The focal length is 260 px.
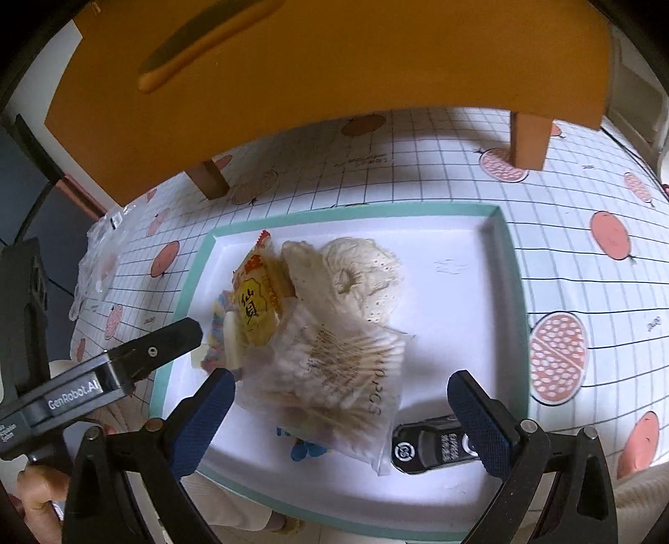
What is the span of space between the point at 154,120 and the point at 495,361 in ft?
0.889

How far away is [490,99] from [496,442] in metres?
0.138

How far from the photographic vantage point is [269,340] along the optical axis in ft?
0.531

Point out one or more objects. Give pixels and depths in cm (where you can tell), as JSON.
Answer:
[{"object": "cream lace cloth", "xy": [359, 276]}, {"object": "orange wooden stand", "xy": [292, 83], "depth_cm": 8.7}, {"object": "yellow snack packet", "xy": [257, 297], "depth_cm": 17.1}]

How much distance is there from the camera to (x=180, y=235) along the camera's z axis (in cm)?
33.8

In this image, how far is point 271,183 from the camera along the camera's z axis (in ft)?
1.024

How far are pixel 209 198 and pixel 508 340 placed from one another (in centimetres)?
41.9

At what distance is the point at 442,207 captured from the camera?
182 millimetres

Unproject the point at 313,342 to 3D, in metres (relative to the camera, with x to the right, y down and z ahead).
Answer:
(-0.014, 0.026, 0.139)

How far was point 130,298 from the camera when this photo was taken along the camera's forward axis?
322mm

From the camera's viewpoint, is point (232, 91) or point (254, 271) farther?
point (254, 271)

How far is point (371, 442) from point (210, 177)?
36.9 centimetres

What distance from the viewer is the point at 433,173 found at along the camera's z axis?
0.237m

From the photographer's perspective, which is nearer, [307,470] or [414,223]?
[307,470]

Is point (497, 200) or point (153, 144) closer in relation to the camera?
point (153, 144)

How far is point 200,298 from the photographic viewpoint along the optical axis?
0.246 metres

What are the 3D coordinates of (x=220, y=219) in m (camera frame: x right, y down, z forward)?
(-0.162, -0.103, 0.314)

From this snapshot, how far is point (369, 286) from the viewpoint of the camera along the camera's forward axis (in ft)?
0.556
